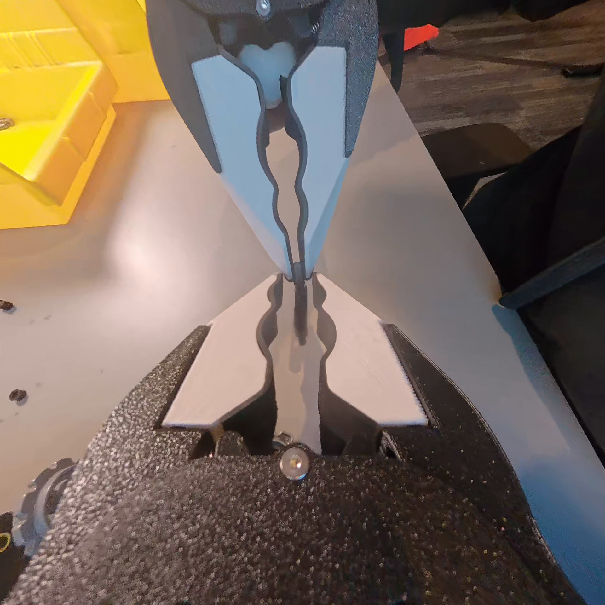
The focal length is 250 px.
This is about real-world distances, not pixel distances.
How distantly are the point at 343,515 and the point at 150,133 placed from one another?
40.7 centimetres

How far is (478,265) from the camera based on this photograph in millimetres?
207

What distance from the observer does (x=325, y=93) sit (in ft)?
0.364

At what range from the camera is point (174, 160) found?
0.284 metres

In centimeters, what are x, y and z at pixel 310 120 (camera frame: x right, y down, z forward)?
(0.3, -8.2, 11.4)

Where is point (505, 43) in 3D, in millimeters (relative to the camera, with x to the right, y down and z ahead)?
(1433, -1827, 1794)

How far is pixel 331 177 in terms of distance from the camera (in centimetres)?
12.4

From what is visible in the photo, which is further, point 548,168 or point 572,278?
point 548,168

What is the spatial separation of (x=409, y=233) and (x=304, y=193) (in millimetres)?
137

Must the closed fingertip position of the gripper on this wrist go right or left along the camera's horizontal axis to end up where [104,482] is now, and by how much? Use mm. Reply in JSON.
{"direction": "left", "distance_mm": 41}

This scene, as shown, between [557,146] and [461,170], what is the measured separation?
5.98 inches

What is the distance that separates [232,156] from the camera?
11.6 cm

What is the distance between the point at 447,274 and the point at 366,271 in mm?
64

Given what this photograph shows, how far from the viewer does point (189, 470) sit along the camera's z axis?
51 mm

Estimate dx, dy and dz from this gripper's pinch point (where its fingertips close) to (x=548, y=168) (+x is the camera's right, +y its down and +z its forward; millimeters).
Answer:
(191, -89, 44)

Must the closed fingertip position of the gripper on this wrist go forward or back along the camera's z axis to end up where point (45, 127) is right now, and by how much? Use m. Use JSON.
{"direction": "forward", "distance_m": 0.167}

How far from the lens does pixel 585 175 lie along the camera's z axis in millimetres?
150

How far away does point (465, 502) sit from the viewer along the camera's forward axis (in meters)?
0.047

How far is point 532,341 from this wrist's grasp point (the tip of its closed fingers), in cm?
16.9

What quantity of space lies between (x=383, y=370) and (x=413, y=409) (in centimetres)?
1.4

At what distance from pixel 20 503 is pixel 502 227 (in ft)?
1.144

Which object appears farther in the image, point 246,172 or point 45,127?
point 45,127

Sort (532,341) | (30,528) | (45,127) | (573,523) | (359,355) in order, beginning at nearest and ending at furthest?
(359,355) < (30,528) < (573,523) < (532,341) < (45,127)

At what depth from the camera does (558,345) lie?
0.158 m

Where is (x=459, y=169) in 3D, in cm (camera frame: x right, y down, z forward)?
(21.8, -18.5, 35.1)

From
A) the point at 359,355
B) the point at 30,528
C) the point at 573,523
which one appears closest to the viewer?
the point at 359,355

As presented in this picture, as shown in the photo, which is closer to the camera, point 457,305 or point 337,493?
point 337,493
